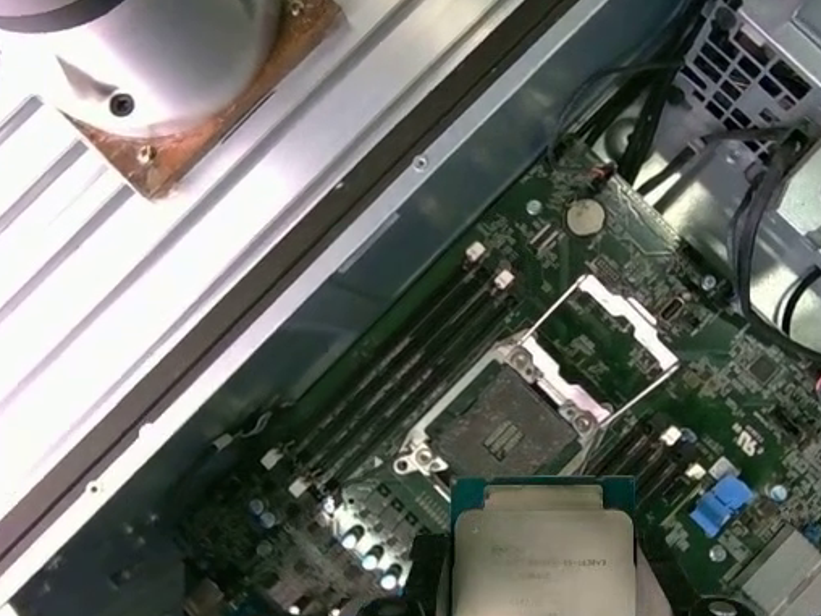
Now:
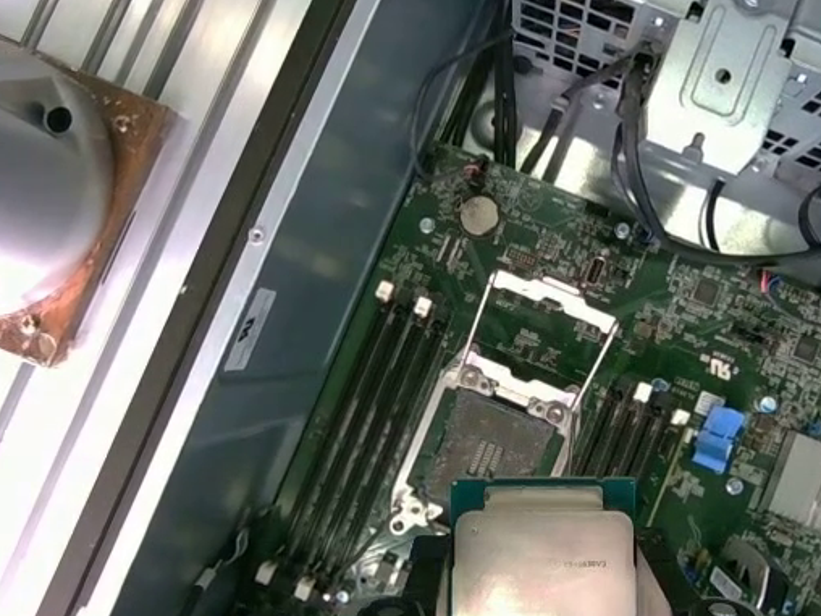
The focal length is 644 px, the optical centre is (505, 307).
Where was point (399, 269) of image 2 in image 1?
[493, 236]
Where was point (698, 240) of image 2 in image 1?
[773, 318]
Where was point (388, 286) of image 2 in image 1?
[480, 249]
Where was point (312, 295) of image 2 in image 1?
[419, 230]
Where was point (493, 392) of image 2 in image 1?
[535, 381]
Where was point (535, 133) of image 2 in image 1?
[663, 162]
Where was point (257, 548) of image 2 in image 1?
[270, 433]
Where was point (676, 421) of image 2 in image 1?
[690, 473]
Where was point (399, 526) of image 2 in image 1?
[403, 466]
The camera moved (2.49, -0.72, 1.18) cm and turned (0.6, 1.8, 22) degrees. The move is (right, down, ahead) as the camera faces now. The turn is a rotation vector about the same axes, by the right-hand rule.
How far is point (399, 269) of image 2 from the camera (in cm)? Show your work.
Match in image 1: (493, 236)
Lens distortion: small
Without the rotation = (493, 236) rotated by (-0.6, -1.8, -22) degrees = (449, 256)
Parallax in x = 449 - 399 = 50 px
Pixels from centre = 449 - 505 = -56 px
Depth = (focal length * move right - pixels from centre * move ahead) / parallax = (644 * 2.49 - (-56) * 1.18) / 50 = (1603.56 - (-66.08)) / 50 = 1669.64 / 50 = 33.4 cm
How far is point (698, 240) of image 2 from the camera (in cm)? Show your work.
Match in image 1: (773, 318)
Lens distortion: small
Without the rotation = (773, 318) rotated by (-0.6, -1.8, -22) degrees = (736, 228)
Parallax in x = 736 - 698 = 38 px
Pixels from centre = 736 - 505 = 231 px
Depth = (focal length * move right - pixels from centre * move ahead) / parallax = (644 * 2.49 - 231 * 1.18) / 38 = (1603.56 - 272.58) / 38 = 1330.98 / 38 = 35.0 cm
